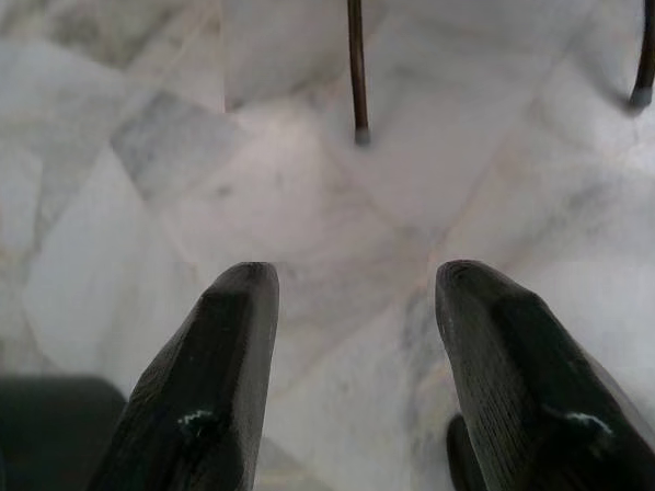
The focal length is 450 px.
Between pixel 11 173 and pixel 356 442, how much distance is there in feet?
2.805

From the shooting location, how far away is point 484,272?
0.088m

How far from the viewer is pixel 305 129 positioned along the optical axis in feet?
2.613

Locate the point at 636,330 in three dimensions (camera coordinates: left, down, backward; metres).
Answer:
(-0.419, 0.115, -0.602)

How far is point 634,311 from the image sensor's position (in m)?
0.608

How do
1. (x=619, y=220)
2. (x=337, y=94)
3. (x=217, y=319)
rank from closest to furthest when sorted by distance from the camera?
(x=217, y=319)
(x=619, y=220)
(x=337, y=94)

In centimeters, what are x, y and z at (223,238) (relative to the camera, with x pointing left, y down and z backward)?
(18.5, -1.3, -79.1)

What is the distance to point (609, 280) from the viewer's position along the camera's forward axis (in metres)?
0.624

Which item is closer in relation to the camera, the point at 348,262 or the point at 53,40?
the point at 348,262

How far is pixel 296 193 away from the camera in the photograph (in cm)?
76.9

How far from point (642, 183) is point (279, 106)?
23.41 inches

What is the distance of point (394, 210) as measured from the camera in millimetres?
711

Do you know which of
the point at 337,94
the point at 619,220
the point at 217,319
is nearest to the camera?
the point at 217,319

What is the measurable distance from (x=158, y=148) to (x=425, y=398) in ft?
2.138

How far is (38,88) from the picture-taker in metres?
0.916

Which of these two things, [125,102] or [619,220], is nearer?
[619,220]

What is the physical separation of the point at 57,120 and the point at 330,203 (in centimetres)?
60.5

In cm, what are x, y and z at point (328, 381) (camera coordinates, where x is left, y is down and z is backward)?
(0.0, 20.9, -68.1)

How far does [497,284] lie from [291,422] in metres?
0.664

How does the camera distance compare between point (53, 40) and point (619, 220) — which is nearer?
point (619, 220)

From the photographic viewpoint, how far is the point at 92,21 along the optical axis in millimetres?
915

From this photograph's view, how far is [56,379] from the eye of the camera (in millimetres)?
719

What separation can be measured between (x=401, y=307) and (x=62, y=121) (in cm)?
76.8
